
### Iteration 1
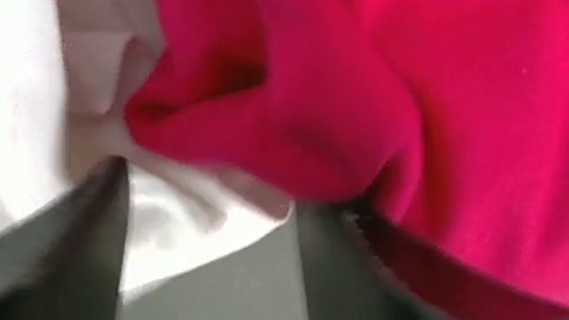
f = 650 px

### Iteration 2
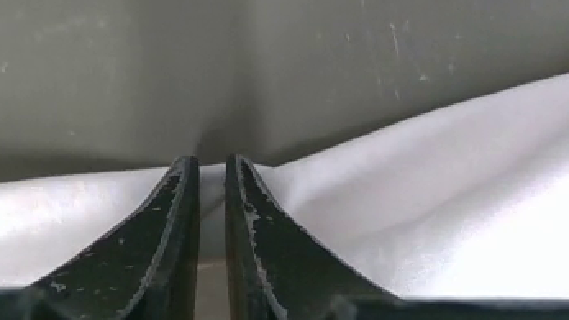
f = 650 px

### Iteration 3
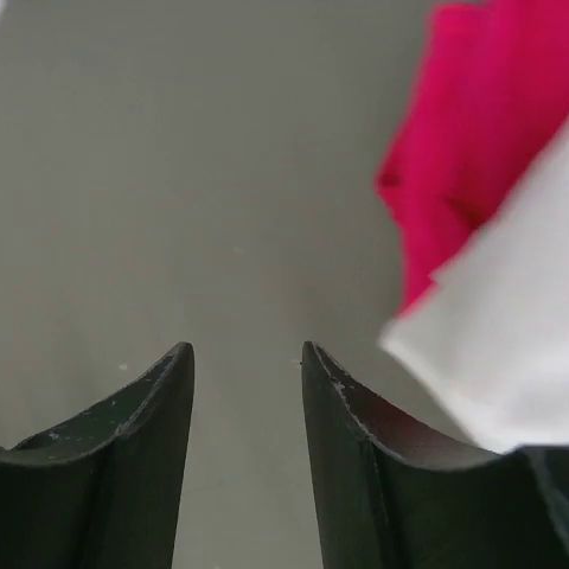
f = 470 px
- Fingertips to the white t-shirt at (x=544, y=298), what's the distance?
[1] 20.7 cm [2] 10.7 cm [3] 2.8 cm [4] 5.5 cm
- [2] 10.7 cm
